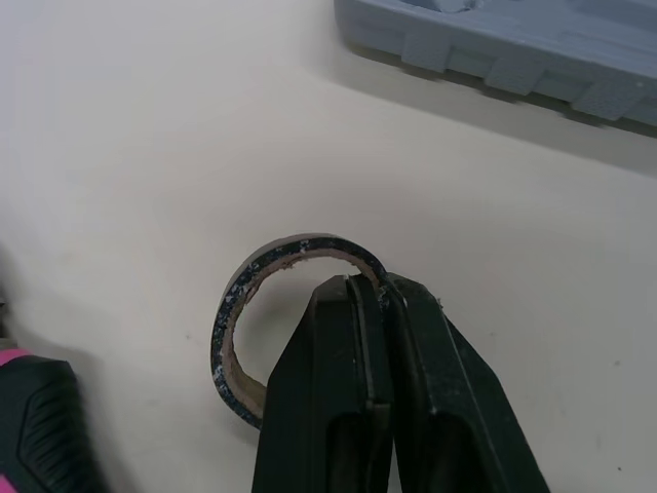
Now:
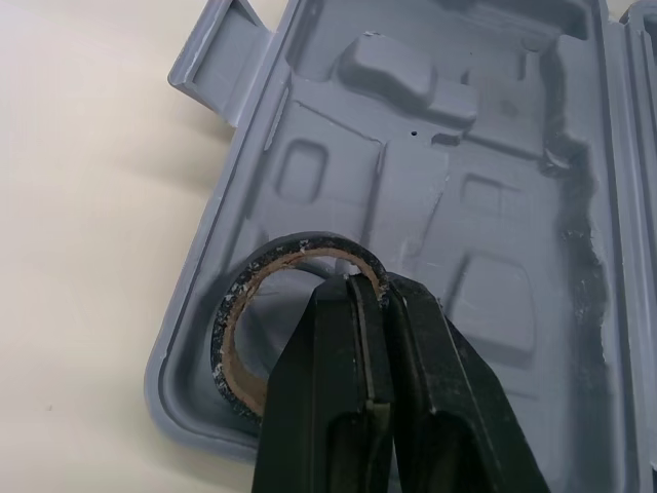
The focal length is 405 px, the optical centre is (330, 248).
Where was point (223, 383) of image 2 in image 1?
on the gripper
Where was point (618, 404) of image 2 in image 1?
out of view
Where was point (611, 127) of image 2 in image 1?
out of view
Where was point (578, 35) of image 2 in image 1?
out of view
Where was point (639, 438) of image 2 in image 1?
out of view
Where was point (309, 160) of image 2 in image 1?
out of view
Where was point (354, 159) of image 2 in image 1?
out of view
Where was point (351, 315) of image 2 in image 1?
on the gripper
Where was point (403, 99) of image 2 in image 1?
out of view
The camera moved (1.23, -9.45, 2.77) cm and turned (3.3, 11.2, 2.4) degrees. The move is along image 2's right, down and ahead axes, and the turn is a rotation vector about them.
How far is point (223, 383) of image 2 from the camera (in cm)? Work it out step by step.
Same point in image 1: it moves with the camera, so can't triangulate
Depth by eye ≈ 8.6 cm
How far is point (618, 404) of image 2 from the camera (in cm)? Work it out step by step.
Same point in image 1: out of view, so can't triangulate
Depth by eye ≈ 10.3 cm
